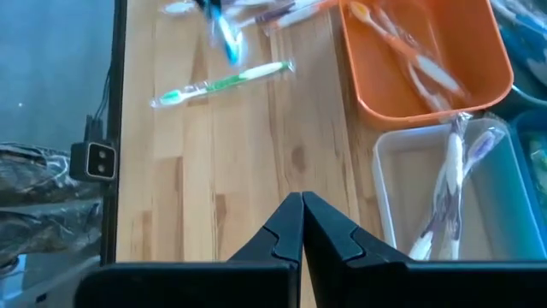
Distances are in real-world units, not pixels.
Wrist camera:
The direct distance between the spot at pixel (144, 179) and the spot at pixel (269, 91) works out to 0.21 meters.
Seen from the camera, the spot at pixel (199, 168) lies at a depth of 0.37 meters.
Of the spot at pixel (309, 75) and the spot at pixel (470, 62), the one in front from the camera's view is the spot at pixel (470, 62).
